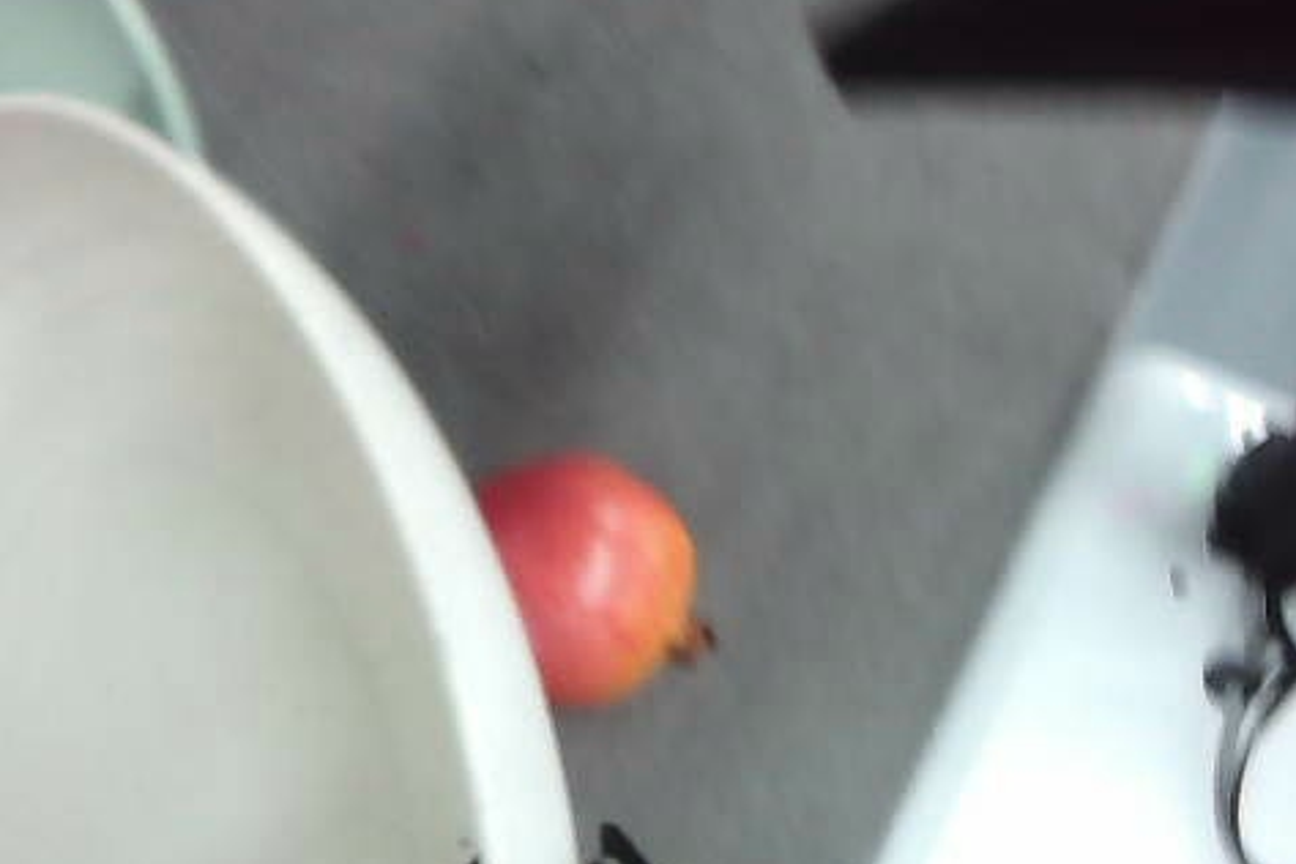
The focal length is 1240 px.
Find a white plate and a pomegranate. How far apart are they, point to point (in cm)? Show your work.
White plate: at (129, 695), depth ≈ 17.6 cm
Pomegranate: at (597, 553), depth ≈ 36.6 cm
Difference across the image ≈ 7.6 cm
Depth difference = 36.6 - 17.6 = 19.0 cm
Total distance = √(difference across the image² + depth difference²) = √(7.6² + 19.0²) = 20.5 cm
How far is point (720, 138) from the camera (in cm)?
48.7
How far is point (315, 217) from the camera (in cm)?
47.3
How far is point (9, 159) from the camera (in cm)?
15.0
